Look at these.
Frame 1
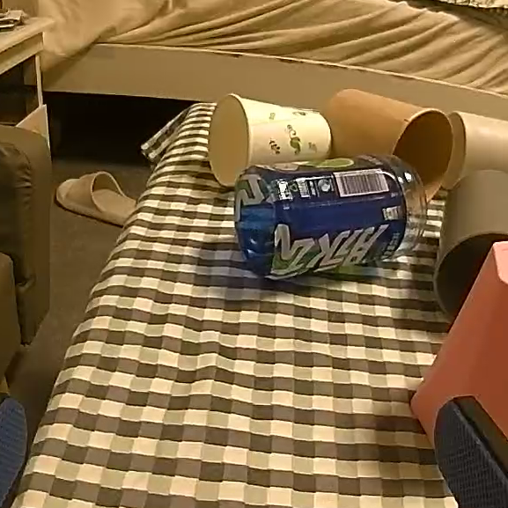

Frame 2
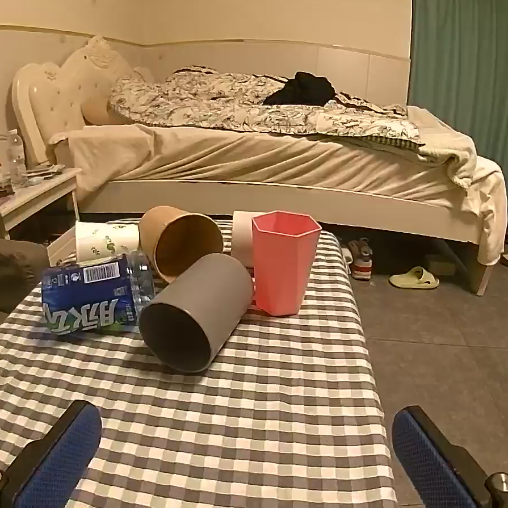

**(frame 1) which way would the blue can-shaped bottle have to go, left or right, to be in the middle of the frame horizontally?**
left

